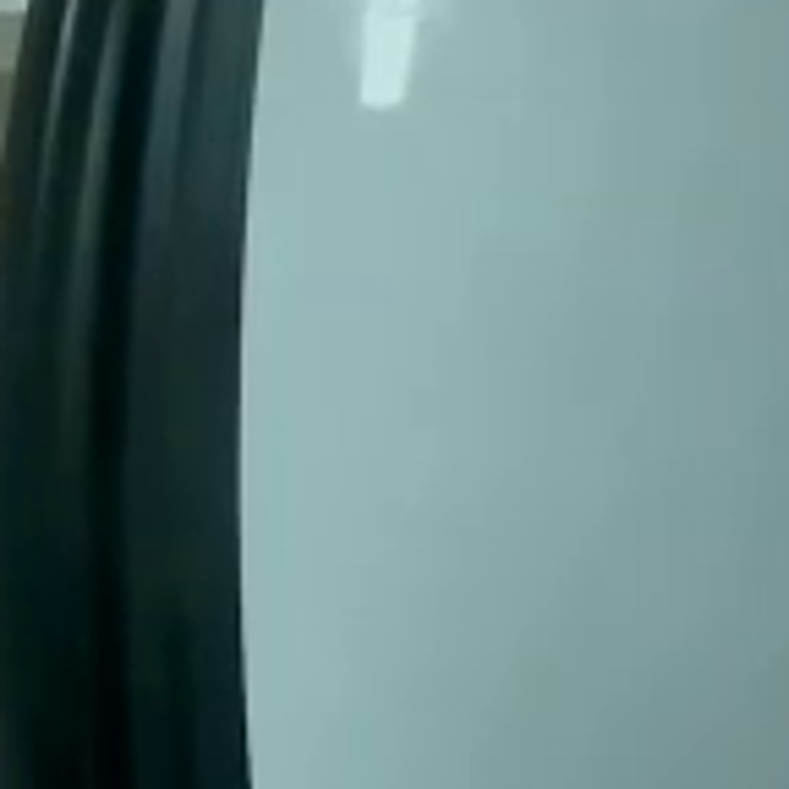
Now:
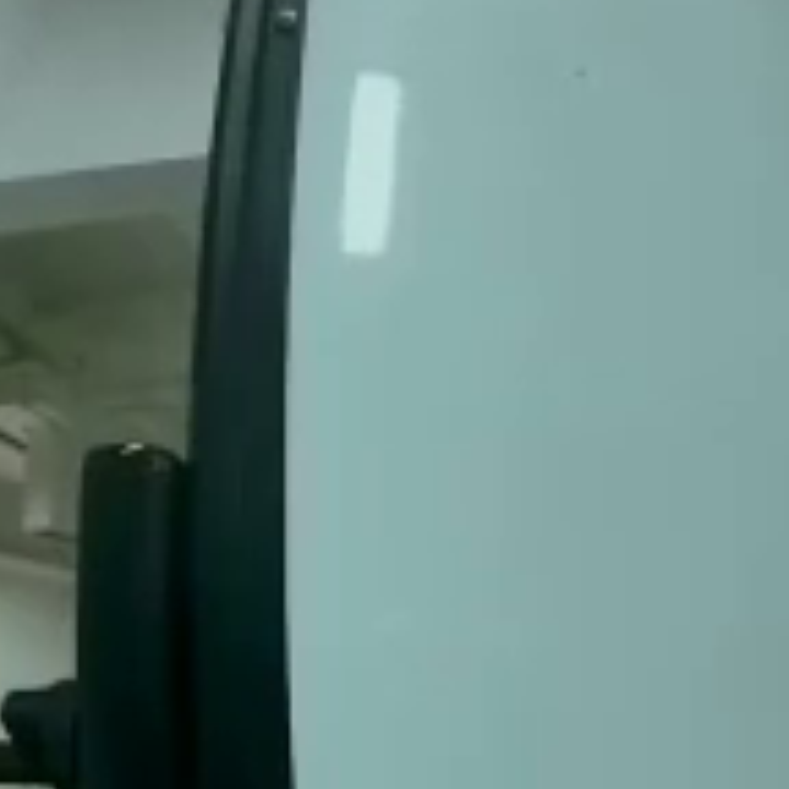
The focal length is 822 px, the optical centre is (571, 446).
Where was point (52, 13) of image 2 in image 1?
out of view
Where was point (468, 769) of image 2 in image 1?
[459, 339]
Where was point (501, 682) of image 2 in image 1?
[505, 241]
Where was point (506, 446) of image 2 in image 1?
out of view
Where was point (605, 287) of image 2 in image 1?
out of view
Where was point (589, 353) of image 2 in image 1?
out of view
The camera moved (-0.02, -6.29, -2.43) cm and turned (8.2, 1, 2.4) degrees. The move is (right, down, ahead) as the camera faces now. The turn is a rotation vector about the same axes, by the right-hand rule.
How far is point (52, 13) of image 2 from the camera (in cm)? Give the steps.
Same point in image 1: out of view, so can't triangulate
Depth: about 150.7 cm
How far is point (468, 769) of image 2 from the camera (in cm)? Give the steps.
Same point in image 1: (459, 339)
Lens distortion: too large to triangulate
Depth: about 15.9 cm
